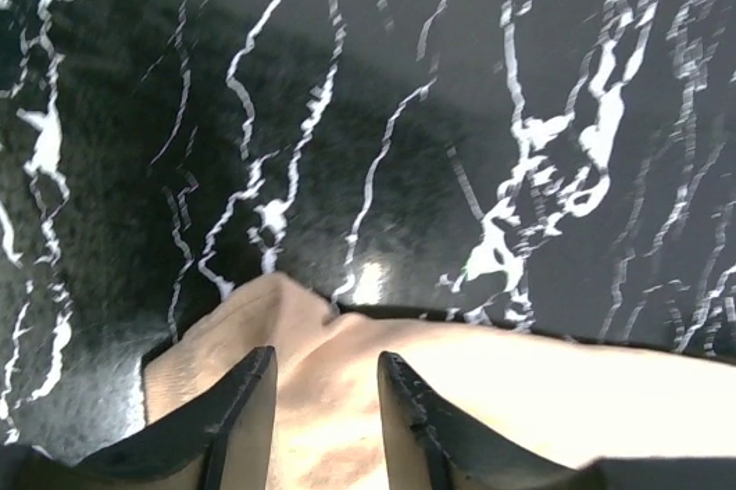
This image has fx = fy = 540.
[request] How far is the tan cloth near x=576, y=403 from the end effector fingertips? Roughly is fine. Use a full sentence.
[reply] Right now, the tan cloth near x=576, y=403 is 0.16 m from the gripper tips.
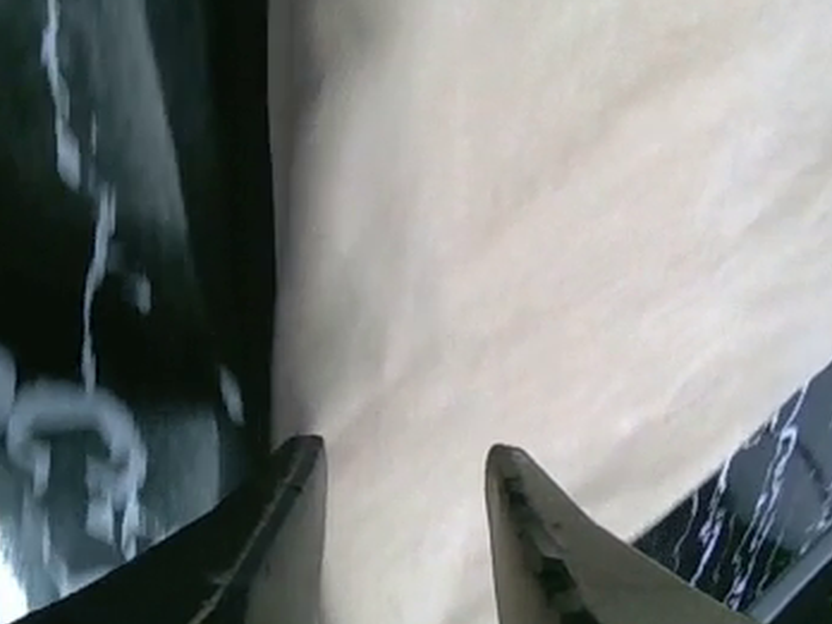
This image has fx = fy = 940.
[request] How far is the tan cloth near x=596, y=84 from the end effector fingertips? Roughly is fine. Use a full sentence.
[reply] Right now, the tan cloth near x=596, y=84 is 0.08 m from the gripper tips.
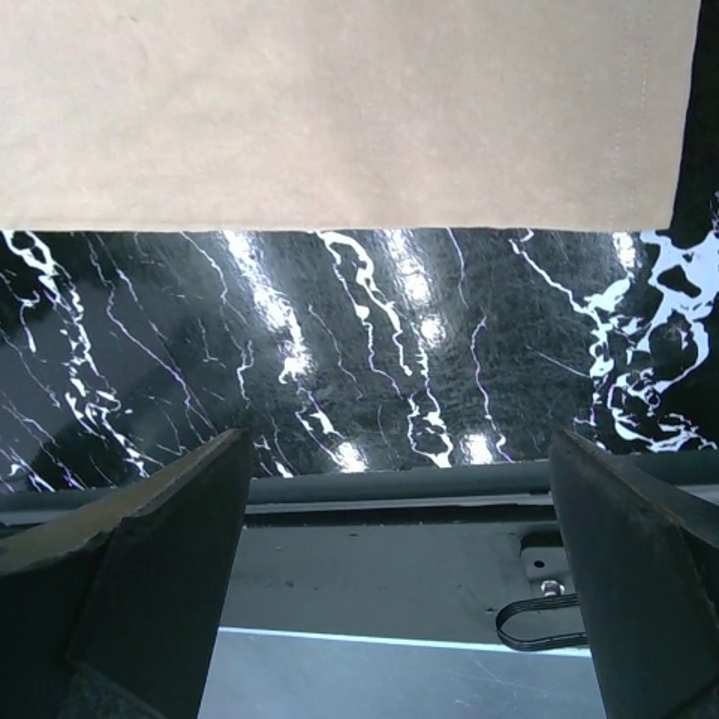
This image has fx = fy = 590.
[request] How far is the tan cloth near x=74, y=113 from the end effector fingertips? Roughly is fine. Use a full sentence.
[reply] Right now, the tan cloth near x=74, y=113 is 0.23 m from the gripper tips.
